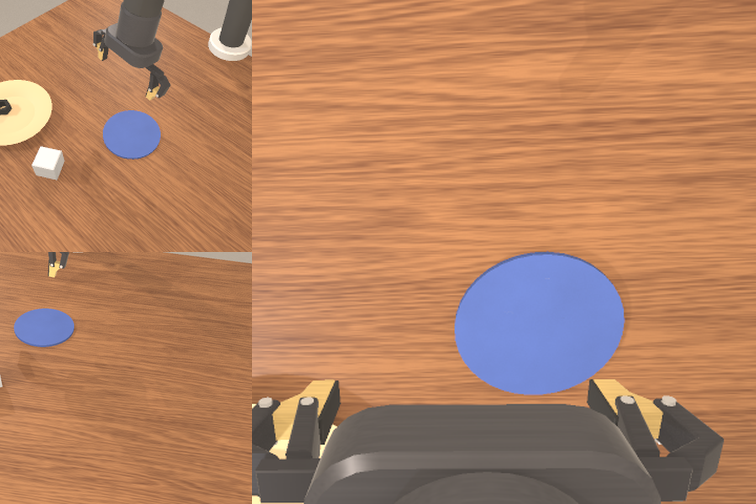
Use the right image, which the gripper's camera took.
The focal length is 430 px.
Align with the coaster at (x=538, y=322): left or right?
right
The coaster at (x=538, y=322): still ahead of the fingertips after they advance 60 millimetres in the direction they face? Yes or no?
Yes.
